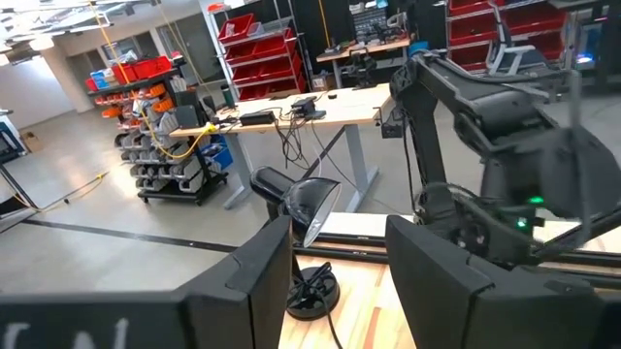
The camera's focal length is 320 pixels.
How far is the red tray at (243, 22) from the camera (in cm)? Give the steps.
Real span ≈ 52.3 cm
Opposite edges: (219, 34), (250, 25)
Span in pixels = √((250 - 219)² + (34 - 25)²) = 32 px
Distance = focal length · real span / span in pixels = 320 · 52.3 / 32 = 523.0 cm
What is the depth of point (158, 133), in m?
2.736
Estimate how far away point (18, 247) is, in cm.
321.1
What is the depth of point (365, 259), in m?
0.751
